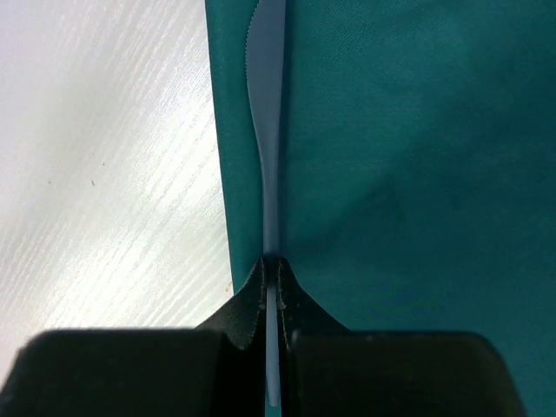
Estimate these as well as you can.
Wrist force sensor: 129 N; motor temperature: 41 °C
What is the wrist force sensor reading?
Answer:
129 N
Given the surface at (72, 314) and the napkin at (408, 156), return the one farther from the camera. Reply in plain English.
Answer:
The more distant is the surface at (72, 314).
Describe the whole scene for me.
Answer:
A dark green cloth lies on a pale, slightly shiny surface. A slim knife with a serrated edge lies along the left part of the cloth, and two black gripper fingers are at its handle.
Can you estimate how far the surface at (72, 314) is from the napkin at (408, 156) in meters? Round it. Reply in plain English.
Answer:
Roughly 0.21 m.
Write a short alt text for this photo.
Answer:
A gripper's black fingers close around the handle of a knife above a dark green cloth.
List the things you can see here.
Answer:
knife, green cloth, pale surface, black gripper fingers
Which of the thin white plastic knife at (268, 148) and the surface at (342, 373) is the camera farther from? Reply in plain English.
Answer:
I think the thin white plastic knife at (268, 148).
